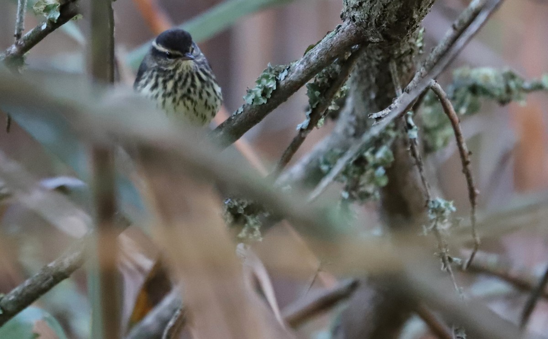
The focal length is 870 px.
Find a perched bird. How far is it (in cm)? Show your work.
Pixel: (179, 78)
Edges: (154, 40), (208, 121)
Size in pixels = sqrt((208 - 154)**2 + (121 - 40)**2) = 97 px
Actual size ~ 6.4 cm
Depth = focal length * actual size / size in pixels = 870 * 6.4 / 97 = 57.4 cm
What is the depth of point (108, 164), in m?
0.25
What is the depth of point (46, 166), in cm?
63.9
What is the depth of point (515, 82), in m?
0.53
